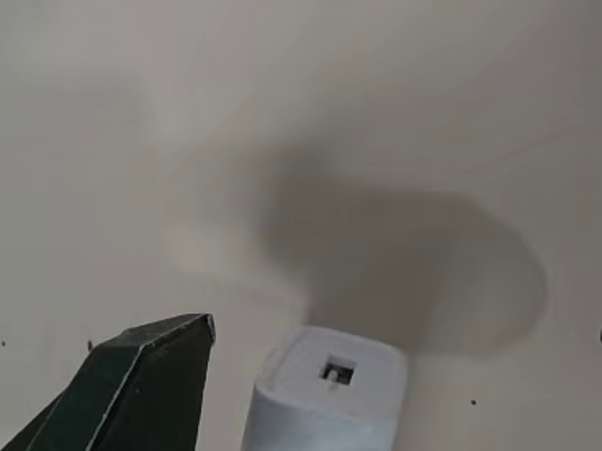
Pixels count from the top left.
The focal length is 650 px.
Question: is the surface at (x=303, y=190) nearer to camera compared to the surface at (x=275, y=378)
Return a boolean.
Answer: False

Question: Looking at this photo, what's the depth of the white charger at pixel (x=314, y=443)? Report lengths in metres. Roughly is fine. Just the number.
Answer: 0.10

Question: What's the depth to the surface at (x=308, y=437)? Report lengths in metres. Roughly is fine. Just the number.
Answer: 0.10

